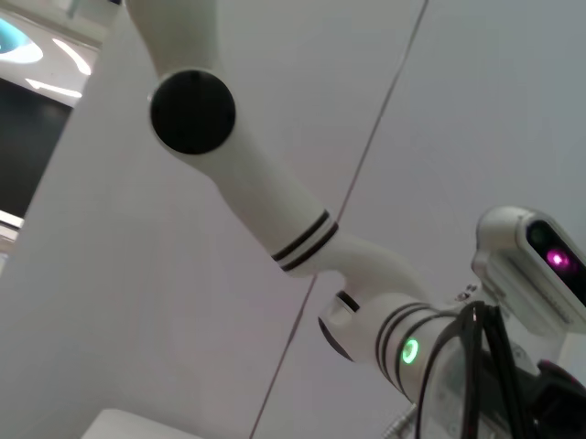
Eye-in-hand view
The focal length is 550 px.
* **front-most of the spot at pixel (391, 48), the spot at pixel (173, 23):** The spot at pixel (173, 23).
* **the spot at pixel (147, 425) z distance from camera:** 67.4 centimeters.
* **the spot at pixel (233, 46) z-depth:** 72.2 centimeters.
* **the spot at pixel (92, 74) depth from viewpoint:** 69.8 centimeters.
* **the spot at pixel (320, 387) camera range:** 73.9 centimeters.
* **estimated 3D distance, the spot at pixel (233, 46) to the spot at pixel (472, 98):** 33.3 centimeters.
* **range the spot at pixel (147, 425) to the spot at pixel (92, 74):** 43.7 centimeters.
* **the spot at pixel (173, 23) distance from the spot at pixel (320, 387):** 51.7 centimeters.
